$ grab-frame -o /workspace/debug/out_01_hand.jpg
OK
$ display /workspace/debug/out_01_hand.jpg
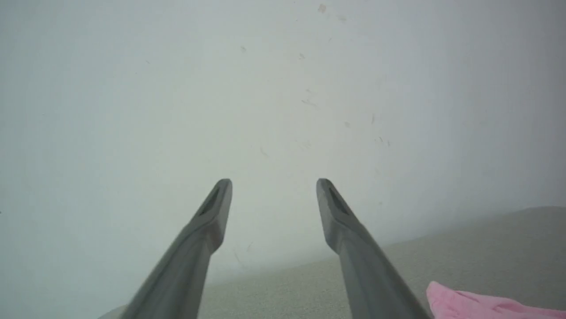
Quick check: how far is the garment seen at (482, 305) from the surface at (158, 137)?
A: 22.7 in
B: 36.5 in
A
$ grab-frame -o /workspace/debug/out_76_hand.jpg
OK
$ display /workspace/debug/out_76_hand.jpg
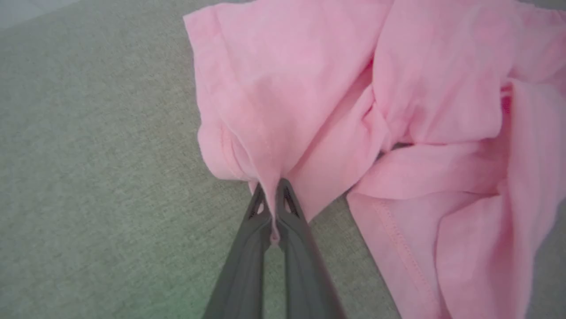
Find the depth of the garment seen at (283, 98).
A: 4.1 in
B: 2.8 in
A
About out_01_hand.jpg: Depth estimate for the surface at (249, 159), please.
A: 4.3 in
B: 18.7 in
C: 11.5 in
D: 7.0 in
B
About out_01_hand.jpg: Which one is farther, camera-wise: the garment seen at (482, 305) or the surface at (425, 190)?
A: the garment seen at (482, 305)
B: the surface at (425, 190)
B
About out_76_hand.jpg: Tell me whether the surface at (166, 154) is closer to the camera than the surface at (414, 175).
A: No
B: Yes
A
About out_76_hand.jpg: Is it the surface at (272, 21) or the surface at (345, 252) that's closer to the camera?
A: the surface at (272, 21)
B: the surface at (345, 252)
B
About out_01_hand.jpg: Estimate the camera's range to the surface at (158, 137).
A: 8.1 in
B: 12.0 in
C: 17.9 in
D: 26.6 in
C
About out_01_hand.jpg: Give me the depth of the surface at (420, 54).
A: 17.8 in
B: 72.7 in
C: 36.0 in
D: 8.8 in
A
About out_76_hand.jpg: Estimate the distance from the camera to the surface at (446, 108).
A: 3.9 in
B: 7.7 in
A
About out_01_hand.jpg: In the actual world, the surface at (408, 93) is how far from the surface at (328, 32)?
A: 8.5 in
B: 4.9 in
A
